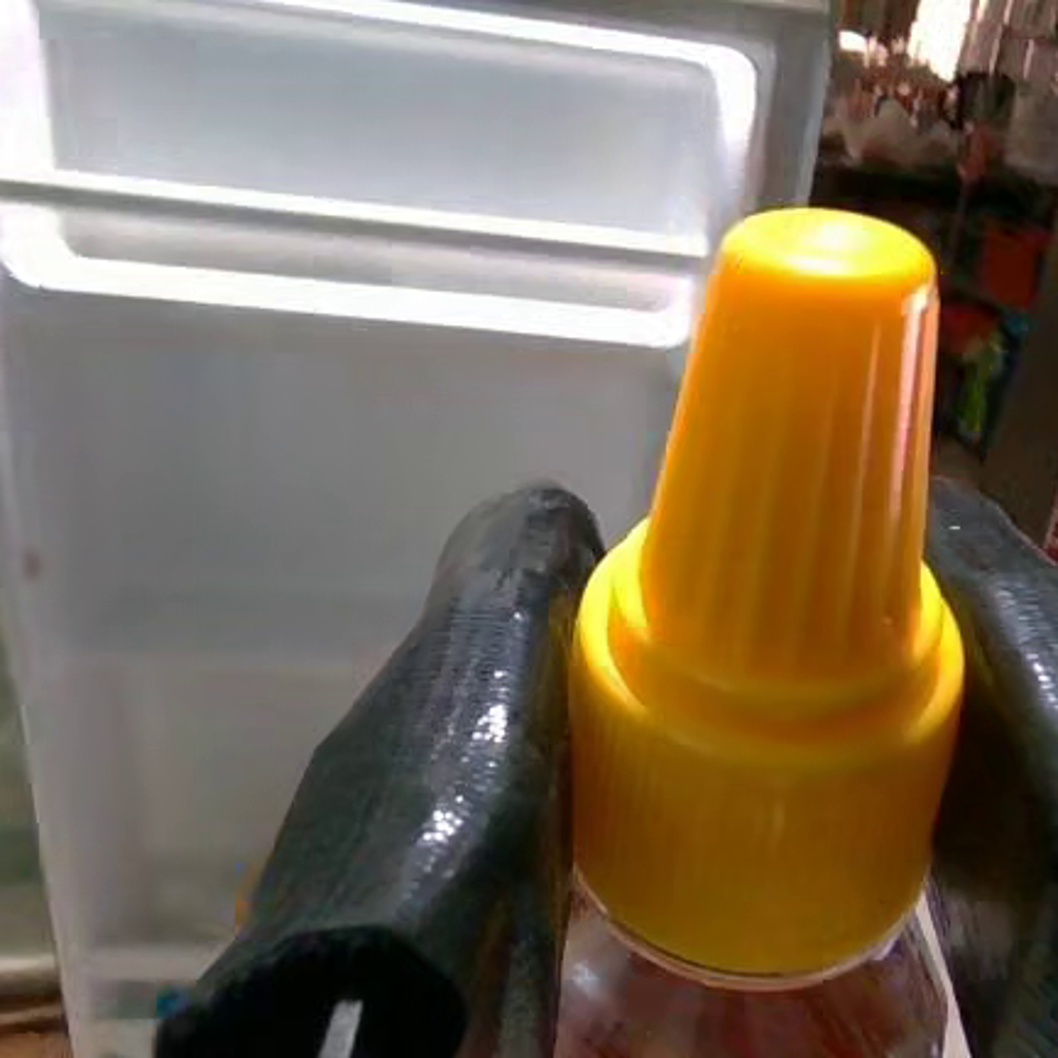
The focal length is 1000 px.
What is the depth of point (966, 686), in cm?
7.3
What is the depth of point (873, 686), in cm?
6.5
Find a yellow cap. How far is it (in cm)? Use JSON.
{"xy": [772, 664], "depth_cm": 6.4}
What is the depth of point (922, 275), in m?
0.06
